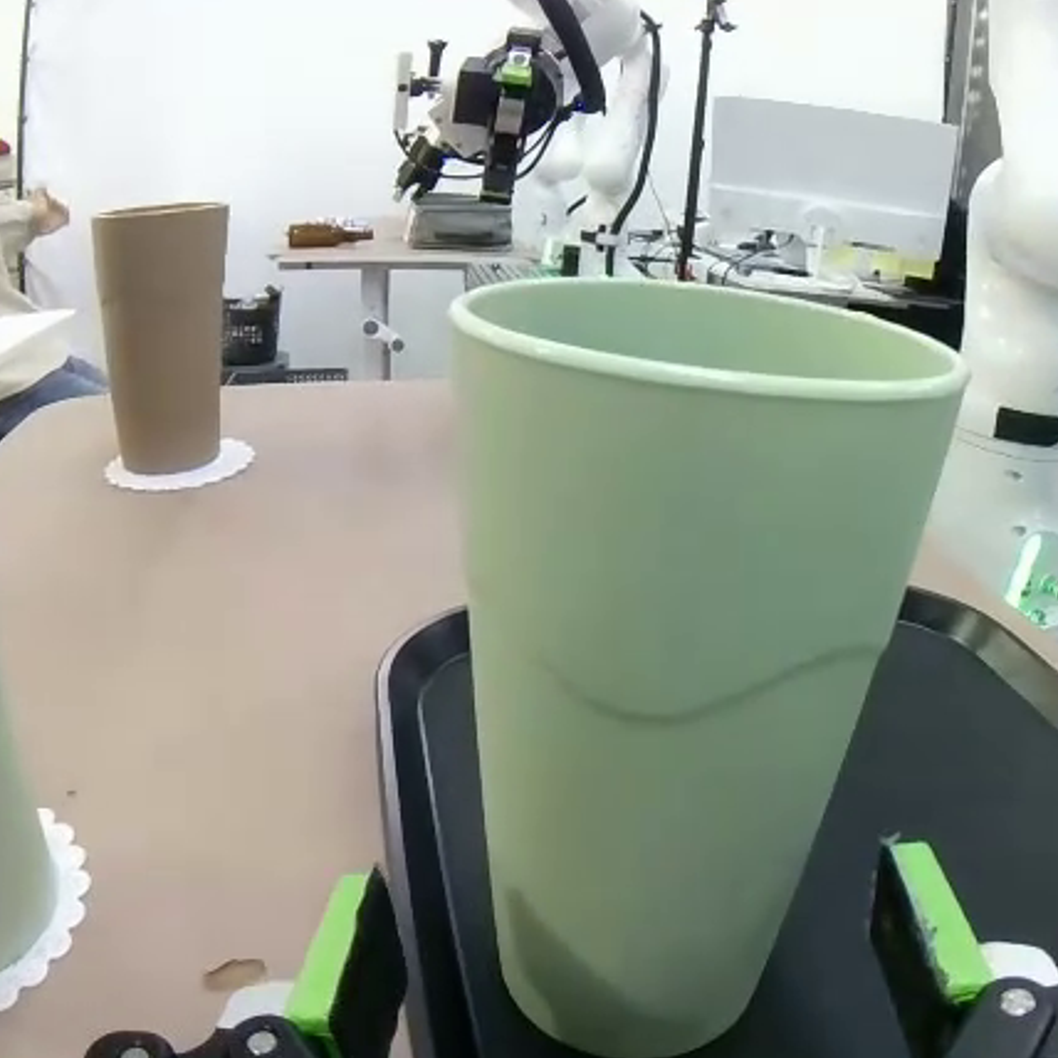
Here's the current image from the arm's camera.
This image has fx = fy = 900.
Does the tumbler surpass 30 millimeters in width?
yes
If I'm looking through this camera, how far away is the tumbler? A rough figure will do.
Close to 129 millimeters.
